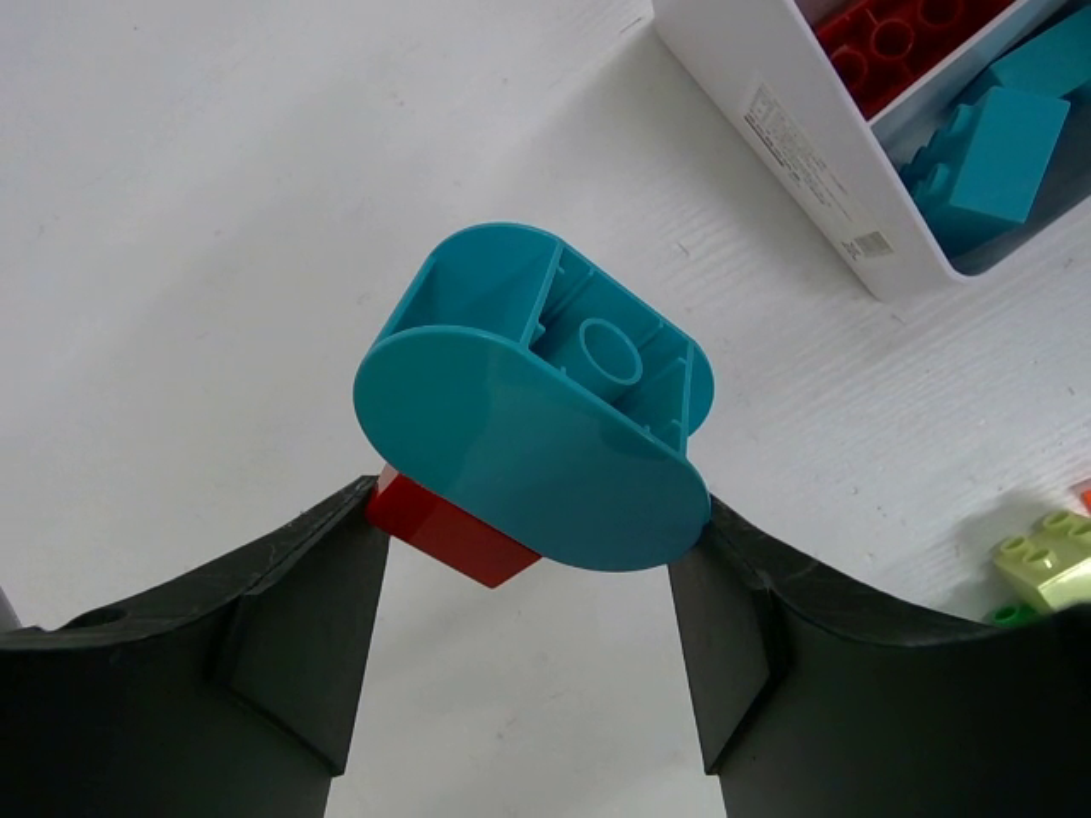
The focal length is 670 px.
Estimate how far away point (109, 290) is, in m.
0.310
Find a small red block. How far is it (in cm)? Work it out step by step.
Pixel: (447, 532)
Edge pixels: (373, 490), (515, 574)
Span in pixels = √((515 − 373)² + (574 − 490)²) = 165 px
Real span ≈ 3.3 cm
Distance = focal length × real span / span in pixels = 670 × 3.3 / 165 = 13.4 cm
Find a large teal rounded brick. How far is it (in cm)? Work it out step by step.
Pixel: (537, 426)
Edge pixels: (399, 305), (708, 498)
Span in pixels = √((708 − 399)² + (498 − 305)²) = 364 px
Real span ≈ 5.8 cm
Distance = focal length × real span / span in pixels = 670 × 5.8 / 364 = 10.7 cm
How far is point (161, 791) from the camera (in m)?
0.067
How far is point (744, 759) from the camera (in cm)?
8.9
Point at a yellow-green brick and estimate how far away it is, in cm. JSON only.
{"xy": [1054, 563], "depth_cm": 20.8}
